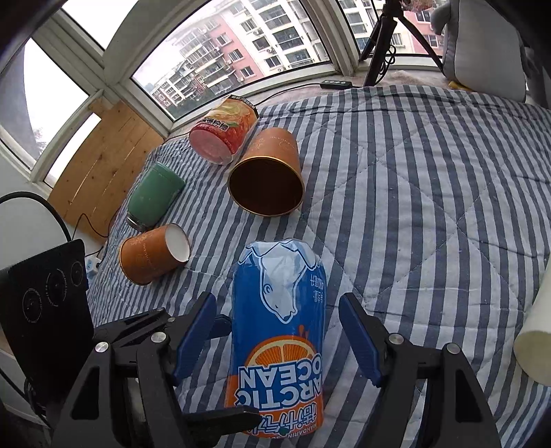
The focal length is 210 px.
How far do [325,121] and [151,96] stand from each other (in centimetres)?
73.5

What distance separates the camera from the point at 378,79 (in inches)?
10.04

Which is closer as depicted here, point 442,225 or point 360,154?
point 442,225

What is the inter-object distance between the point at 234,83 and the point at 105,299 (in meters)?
0.67

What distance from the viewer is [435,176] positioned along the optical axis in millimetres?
156

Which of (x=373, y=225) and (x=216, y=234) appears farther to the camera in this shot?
(x=216, y=234)

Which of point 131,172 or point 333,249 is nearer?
point 333,249

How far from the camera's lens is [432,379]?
55 mm

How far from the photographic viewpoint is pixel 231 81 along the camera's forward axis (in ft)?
1.59

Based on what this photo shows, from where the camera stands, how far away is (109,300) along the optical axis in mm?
344

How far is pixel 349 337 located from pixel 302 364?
0.03m

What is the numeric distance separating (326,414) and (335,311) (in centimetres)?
8.5

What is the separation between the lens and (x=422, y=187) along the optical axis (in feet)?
0.53

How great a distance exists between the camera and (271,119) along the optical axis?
1.110 ft

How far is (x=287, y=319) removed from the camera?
11.0cm

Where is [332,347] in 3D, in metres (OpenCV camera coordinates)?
(0.043, 0.082, 0.142)

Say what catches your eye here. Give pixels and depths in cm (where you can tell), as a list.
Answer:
- quilt (430, 193): 15.4 cm
- tripod (382, 38)

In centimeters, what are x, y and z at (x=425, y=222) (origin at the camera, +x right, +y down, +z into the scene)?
(12.6, -1.4, 14.8)
